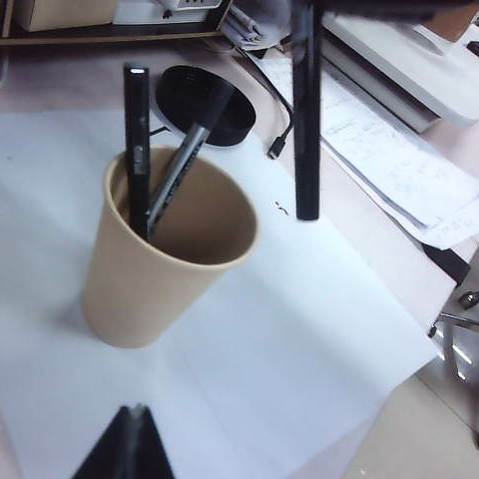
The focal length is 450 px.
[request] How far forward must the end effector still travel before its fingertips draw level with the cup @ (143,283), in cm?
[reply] approximately 9.9 centimetres
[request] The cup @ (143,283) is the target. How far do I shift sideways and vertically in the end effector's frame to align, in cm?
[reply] left by 0.8 centimetres and down by 3.3 centimetres
